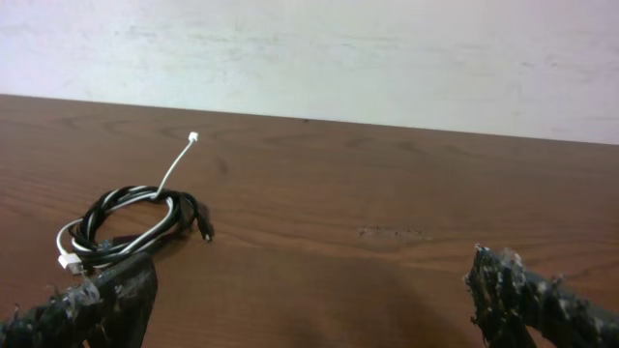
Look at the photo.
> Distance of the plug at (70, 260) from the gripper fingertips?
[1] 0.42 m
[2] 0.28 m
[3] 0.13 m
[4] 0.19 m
2
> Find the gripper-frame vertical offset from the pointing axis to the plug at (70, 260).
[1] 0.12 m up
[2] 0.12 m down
2
